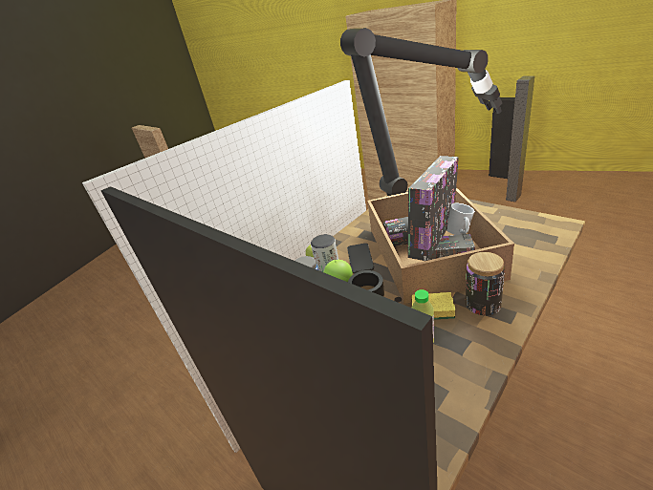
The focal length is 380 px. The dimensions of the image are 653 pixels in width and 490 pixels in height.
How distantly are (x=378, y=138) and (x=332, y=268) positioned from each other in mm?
477

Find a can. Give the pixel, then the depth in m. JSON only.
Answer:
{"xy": [324, 250], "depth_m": 1.113}

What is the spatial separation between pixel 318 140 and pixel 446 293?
0.808 metres

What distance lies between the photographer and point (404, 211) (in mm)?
1309

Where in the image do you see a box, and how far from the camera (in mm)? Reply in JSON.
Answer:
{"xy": [431, 206], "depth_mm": 931}

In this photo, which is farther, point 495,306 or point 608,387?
point 608,387

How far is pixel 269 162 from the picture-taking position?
1317 mm

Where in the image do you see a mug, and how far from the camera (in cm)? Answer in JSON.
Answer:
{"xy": [459, 219], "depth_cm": 110.3}

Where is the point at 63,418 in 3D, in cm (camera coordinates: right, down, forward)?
(-125.6, 83.3, 189.2)

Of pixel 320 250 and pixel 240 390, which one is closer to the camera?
pixel 240 390

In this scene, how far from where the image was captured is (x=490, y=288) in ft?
2.842

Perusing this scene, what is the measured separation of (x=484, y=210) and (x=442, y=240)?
341mm

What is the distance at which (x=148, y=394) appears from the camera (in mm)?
1916

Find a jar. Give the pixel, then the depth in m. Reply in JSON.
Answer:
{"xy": [485, 283], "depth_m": 0.860}

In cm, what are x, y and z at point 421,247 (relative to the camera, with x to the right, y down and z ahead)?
(25.1, 0.7, 98.3)

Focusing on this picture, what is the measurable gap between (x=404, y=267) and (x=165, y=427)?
143.4 centimetres

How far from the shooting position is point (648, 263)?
6.667 ft

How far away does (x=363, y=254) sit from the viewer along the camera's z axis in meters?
1.213

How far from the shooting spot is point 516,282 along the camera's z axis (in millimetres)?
997

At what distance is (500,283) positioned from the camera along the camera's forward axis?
866 millimetres

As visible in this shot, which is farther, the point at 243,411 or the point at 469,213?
the point at 469,213
